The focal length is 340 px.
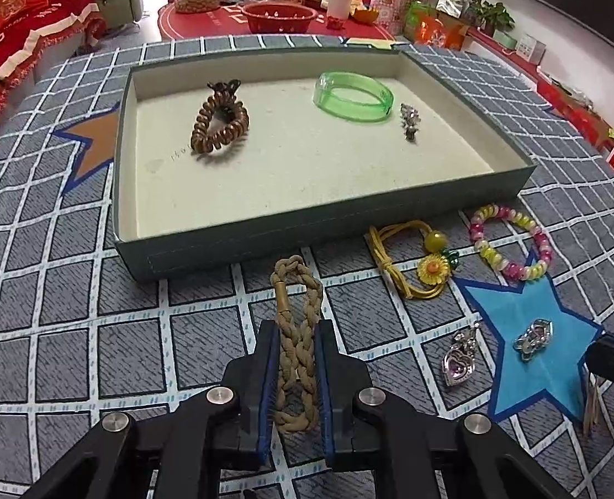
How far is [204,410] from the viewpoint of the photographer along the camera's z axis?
0.072 meters

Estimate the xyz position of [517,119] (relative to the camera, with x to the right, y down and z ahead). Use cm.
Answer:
(26.9, -16.3, 35.1)

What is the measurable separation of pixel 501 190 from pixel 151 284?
0.241 meters

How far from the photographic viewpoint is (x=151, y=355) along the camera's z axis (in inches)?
5.56

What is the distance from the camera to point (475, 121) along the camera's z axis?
270mm

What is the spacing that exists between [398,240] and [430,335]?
6.2 cm

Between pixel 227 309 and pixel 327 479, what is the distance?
9.2 centimetres

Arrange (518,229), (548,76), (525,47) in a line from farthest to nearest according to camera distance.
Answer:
(525,47)
(548,76)
(518,229)

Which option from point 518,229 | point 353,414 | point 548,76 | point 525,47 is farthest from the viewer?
point 525,47

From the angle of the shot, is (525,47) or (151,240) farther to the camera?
(525,47)

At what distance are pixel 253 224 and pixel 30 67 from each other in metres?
1.338

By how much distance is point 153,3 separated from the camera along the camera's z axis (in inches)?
99.43

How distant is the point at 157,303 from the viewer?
15.7 cm

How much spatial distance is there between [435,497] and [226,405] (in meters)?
0.051

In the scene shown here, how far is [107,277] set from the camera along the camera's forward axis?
161mm

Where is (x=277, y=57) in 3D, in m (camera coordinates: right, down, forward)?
(-0.028, -0.185, 0.292)

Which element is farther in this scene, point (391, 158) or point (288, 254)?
point (391, 158)

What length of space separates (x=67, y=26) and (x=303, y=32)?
1334 mm

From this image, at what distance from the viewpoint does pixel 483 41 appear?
168.0 centimetres

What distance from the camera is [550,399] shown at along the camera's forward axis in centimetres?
14.4

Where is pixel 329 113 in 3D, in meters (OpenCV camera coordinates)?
(0.019, -0.115, 0.273)

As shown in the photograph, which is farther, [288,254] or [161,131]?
[161,131]

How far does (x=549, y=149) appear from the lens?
1.046 feet
